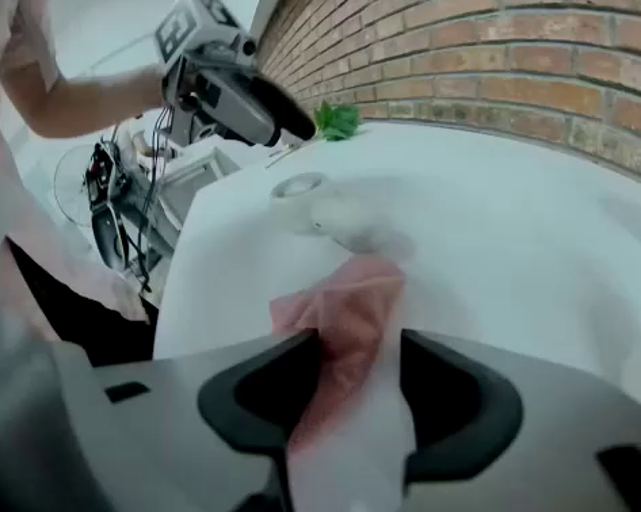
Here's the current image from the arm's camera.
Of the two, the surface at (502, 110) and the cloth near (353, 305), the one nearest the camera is the cloth near (353, 305).
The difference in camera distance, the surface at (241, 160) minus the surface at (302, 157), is 1695 mm.
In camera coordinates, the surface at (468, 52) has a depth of 211 mm.
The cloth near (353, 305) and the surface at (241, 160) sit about 2481 mm from each other.
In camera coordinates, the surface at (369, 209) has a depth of 213 mm.
